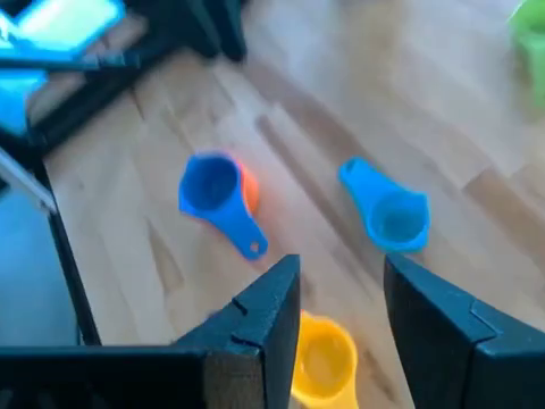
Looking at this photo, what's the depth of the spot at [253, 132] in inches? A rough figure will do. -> 20
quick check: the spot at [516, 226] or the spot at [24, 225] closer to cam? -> spot at [516, 226]
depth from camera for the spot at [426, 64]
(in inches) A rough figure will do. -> 17
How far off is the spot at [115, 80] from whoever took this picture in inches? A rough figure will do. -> 25
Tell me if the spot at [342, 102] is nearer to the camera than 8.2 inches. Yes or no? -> no
